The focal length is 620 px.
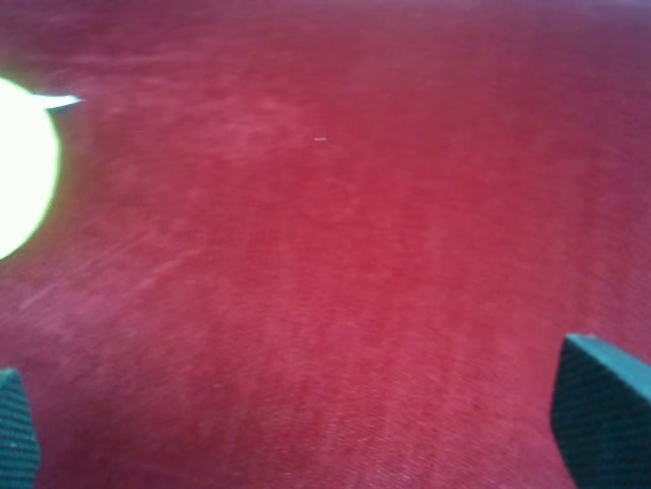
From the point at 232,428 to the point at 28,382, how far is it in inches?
5.22

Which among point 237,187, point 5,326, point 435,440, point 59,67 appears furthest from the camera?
point 59,67

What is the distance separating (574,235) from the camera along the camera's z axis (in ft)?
1.48

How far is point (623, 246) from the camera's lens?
447 mm

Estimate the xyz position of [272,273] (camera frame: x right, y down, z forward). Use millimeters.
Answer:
(-42, 11, 436)

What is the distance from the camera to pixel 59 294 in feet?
1.40

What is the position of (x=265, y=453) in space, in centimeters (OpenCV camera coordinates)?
(-3.9, 11.5, 36.8)

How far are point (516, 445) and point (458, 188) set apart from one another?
0.19m

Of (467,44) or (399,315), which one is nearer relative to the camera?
(399,315)

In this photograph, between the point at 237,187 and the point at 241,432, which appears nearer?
the point at 241,432

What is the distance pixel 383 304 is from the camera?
42.2 cm

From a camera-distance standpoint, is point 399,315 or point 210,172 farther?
point 210,172

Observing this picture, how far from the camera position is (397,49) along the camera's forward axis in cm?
56.6

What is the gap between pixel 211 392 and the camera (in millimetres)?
389

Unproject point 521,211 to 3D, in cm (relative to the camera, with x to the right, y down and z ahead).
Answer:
(14.0, -3.4, 46.4)

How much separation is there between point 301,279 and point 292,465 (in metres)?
0.13

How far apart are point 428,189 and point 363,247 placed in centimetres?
7.3

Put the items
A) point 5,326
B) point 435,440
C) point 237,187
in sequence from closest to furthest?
point 435,440 < point 5,326 < point 237,187

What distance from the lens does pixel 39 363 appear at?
0.40 metres

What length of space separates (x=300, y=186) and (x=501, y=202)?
15.2 cm

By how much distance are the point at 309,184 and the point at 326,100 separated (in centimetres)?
9.3

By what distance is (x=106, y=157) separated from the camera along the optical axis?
0.50 metres

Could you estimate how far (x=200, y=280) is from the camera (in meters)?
0.43
